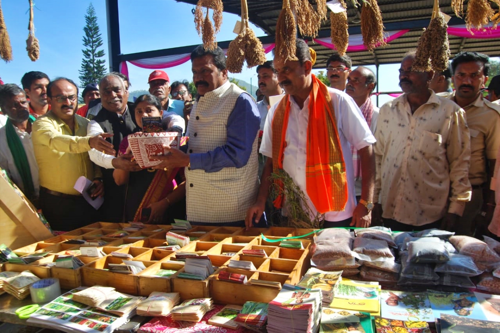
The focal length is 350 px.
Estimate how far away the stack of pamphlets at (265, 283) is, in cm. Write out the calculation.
Edges: (248, 280), (281, 286)
True size: about 12.7 cm
Size in the image = sqrt((281 - 248)^2 + (286 - 280)^2) = 34 px
Depth = focal length * true size / size in the image = 350 * 12.7 / 34 = 130.7 cm
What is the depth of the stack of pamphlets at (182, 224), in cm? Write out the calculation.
Edges: (171, 224), (191, 226)
True size: about 12.9 cm
Size in the image = sqrt((191 - 171)^2 + (226 - 224)^2) = 20 px
Depth = focal length * true size / size in the image = 350 * 12.9 / 20 = 225.8 cm
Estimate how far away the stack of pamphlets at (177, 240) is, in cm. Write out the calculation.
Edges: (165, 235), (189, 242)
True size: about 13.5 cm
Size in the image = sqrt((189 - 165)^2 + (242 - 235)^2) = 25 px
Depth = focal length * true size / size in the image = 350 * 13.5 / 25 = 189.0 cm
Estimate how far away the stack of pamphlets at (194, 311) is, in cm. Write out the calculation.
Edges: (171, 311), (211, 308)
True size: about 14.8 cm
Size in the image = sqrt((211 - 171)^2 + (311 - 308)^2) = 40 px
Depth = focal length * true size / size in the image = 350 * 14.8 / 40 = 129.5 cm
